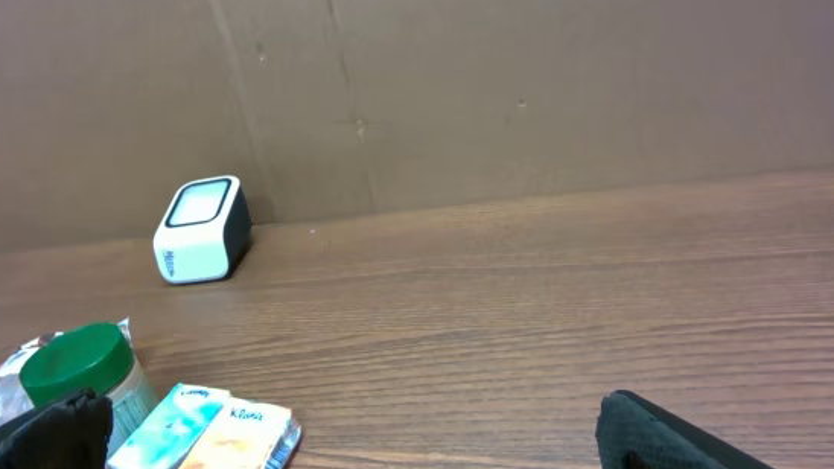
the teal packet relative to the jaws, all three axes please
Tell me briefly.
138 millimetres to the left, 188 millimetres down and 148 millimetres forward from the fingertips.
